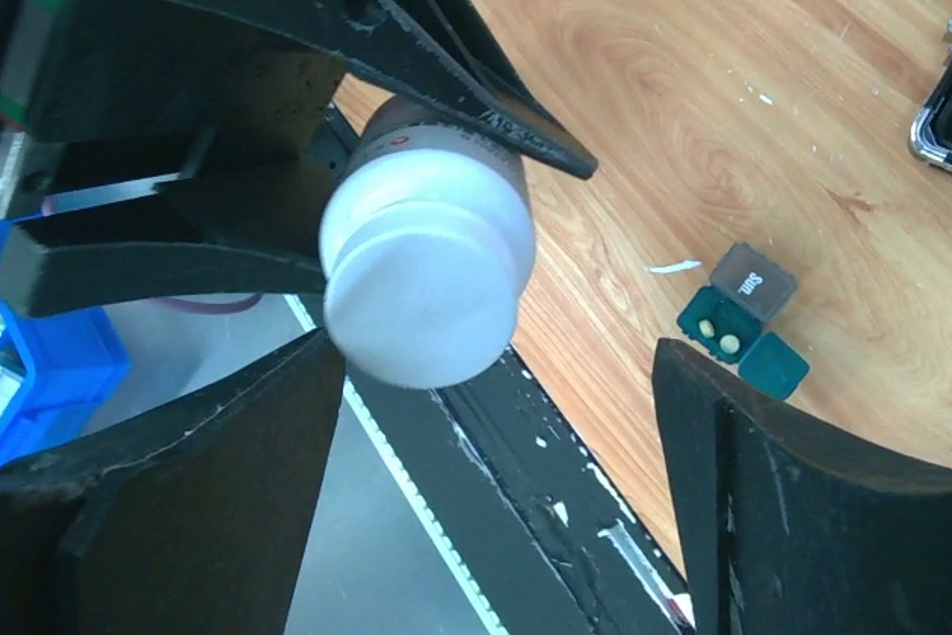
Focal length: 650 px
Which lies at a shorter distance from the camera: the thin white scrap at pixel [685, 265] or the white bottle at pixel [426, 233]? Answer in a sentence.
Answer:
Looking at the thin white scrap at pixel [685, 265] and the white bottle at pixel [426, 233], what sits nearer the lens is the white bottle.
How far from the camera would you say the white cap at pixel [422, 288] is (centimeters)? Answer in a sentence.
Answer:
The white cap at pixel [422, 288] appears at a camera distance of 12.7 cm.
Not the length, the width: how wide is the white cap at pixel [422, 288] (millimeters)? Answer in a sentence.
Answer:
For the white cap at pixel [422, 288], the width is 38 mm.
